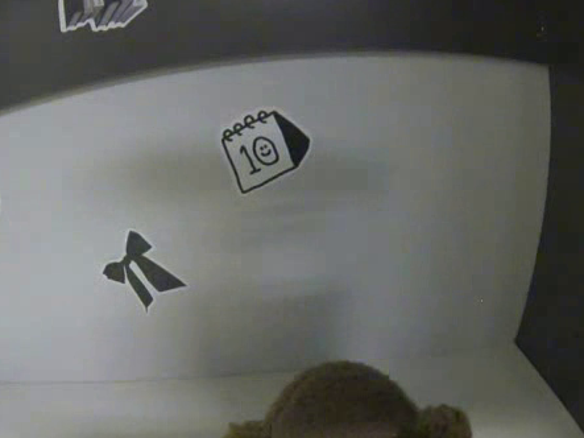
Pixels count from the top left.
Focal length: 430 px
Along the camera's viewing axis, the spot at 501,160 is 8.8 in out.
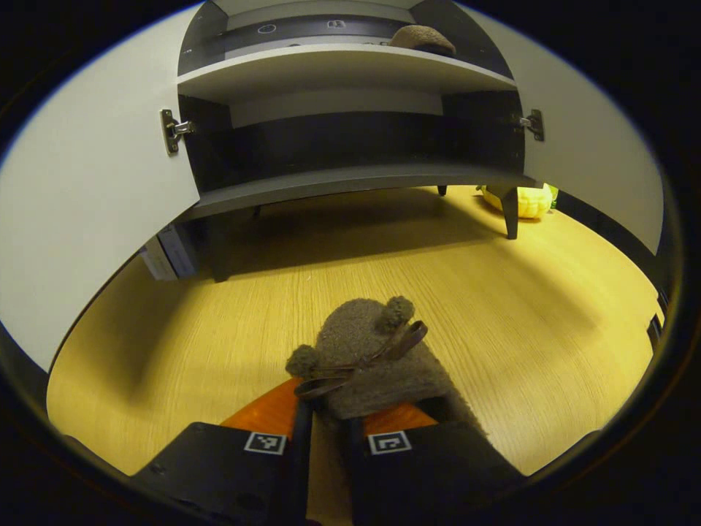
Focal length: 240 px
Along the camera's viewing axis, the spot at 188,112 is 7.3 in out.
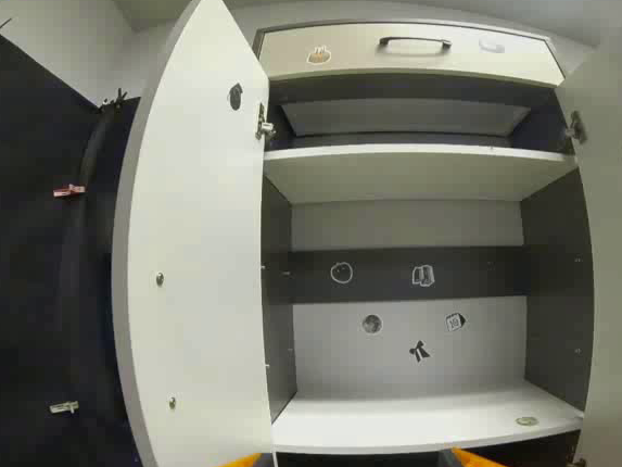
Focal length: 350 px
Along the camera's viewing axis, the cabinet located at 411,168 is 21.4 in out.
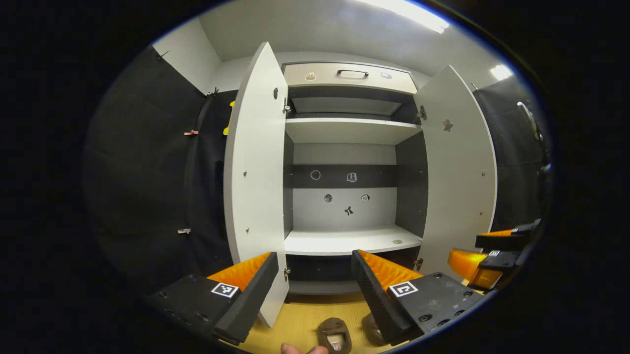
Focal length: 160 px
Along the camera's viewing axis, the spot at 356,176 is 28.0 in out.
